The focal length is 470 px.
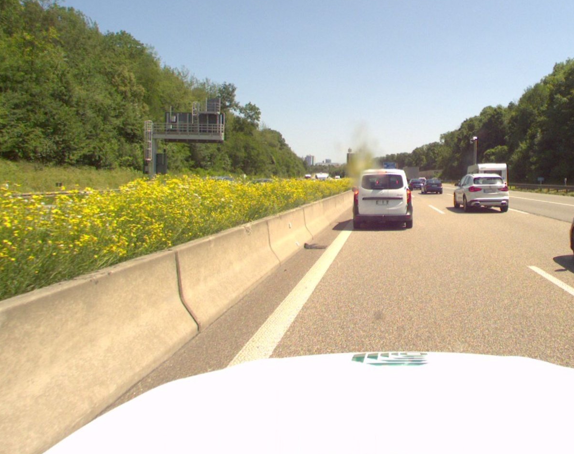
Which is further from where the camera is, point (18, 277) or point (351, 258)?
point (351, 258)

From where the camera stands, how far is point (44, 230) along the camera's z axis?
370cm

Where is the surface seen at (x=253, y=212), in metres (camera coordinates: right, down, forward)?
(-0.50, -0.28, 8.58)

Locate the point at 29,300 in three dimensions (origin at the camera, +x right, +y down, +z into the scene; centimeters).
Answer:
(-145, 40, 317)

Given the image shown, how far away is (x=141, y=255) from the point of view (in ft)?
15.3

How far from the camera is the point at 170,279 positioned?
4.83m

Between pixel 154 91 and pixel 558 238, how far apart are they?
72.8 meters

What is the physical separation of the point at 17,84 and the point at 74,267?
5052 centimetres

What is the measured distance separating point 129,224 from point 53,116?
4963cm

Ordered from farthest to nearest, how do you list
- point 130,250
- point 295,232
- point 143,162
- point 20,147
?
point 143,162
point 20,147
point 295,232
point 130,250

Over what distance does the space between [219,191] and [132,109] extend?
65.1 m

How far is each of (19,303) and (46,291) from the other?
198 millimetres

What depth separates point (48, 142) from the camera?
48.6 m

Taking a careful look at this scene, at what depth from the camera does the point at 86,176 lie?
4764 cm

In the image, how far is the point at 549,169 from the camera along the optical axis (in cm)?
5400

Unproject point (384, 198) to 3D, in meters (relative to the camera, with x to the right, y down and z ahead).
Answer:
(2.84, -0.79, 12.88)

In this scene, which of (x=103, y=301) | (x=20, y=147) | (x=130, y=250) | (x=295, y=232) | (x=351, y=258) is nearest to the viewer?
(x=103, y=301)

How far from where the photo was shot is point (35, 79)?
48.2 metres

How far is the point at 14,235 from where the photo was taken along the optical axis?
11.4ft

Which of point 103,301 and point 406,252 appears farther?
point 406,252

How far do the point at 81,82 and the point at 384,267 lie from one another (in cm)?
6207

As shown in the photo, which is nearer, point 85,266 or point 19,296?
point 19,296

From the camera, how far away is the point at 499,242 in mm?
10031
